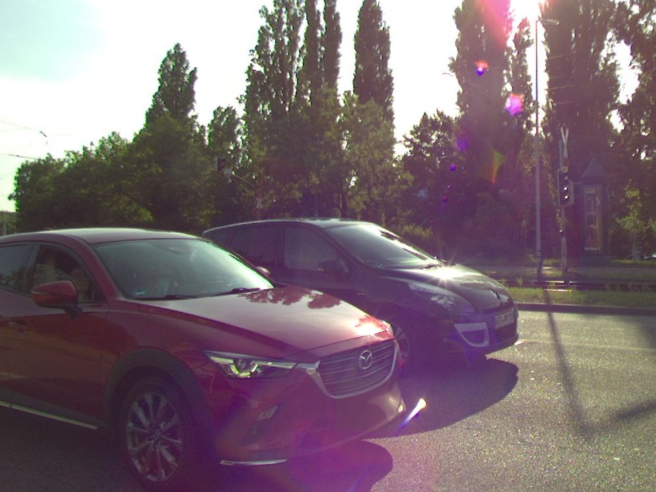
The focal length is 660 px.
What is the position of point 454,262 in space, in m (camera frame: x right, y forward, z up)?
(1.52, 7.78, -0.19)

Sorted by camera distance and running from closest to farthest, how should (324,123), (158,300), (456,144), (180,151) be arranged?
(158,300), (324,123), (456,144), (180,151)

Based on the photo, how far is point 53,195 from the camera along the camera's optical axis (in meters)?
64.8

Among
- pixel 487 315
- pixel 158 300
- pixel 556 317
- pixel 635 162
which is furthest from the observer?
pixel 635 162

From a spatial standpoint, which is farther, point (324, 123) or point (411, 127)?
point (411, 127)

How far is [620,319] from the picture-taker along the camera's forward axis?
31.4 ft

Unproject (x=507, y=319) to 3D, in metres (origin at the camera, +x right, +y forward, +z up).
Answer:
(1.86, 6.71, -0.75)

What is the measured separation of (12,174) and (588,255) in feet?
230

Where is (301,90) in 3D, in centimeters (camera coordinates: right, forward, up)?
(-263, 6956, 1577)

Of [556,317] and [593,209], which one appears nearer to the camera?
[556,317]

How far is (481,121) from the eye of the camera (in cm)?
4882

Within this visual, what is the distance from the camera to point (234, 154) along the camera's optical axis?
47501 millimetres

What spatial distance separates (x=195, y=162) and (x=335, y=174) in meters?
14.9

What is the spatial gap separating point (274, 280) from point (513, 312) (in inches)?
112

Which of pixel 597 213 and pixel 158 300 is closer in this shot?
pixel 158 300

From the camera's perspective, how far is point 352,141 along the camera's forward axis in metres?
40.5

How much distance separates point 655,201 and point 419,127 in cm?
2906

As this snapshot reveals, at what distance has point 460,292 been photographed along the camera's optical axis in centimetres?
641

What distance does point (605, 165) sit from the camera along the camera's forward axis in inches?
1438

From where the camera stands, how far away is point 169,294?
5.78 metres

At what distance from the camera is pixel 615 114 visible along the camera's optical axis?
37875mm

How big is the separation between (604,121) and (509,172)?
884 cm

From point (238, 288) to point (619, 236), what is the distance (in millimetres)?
47649
